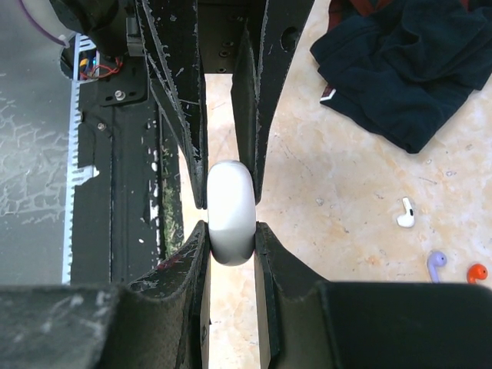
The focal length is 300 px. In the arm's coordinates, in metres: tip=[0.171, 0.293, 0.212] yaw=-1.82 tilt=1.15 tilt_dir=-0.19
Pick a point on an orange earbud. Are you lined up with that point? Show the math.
Orange earbud: at (477, 272)
Spot straight below the gripper: (238, 227)
Offset right in the picture ~ 0.212 m
Offset up in the picture ~ -0.022 m
Picture right, in the arm's axes = (cos(yaw), sin(yaw)) = (cos(-1.82), sin(-1.82)) = (-0.247, -0.969)
Picture up, in the arm's axes = (-sin(yaw), cos(yaw)) = (0.969, -0.247)
Move = offset right * picture right + offset up * picture up = 0.212 * (-0.247, -0.969) + (-0.022) * (0.969, -0.247) = (-0.074, -0.200) m
New position = tip + move = (0.171, 0.293) + (-0.074, -0.200) = (0.097, 0.093) m
Length of the move = sqrt((-0.074)**2 + (-0.200)**2) = 0.213 m
Lined up (within 0.02 m)? 0.213 >= 0.02, so no
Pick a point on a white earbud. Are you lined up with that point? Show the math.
White earbud: at (405, 221)
Spot straight below the gripper: (238, 227)
Offset right in the picture ~ 0.153 m
Offset up in the picture ~ 0.032 m
Picture right, in the arm's axes = (cos(yaw), sin(yaw)) = (cos(-1.82), sin(-1.82)) = (-0.247, -0.969)
Picture up, in the arm's axes = (-sin(yaw), cos(yaw)) = (0.969, -0.247)
Move = offset right * picture right + offset up * picture up = 0.153 * (-0.247, -0.969) + 0.032 * (0.969, -0.247) = (-0.007, -0.156) m
New position = tip + move = (0.171, 0.293) + (-0.007, -0.156) = (0.164, 0.137) m
Length of the move = sqrt((-0.007)**2 + (-0.156)**2) = 0.156 m
Lined up (within 0.02 m)? 0.156 >= 0.02, so no
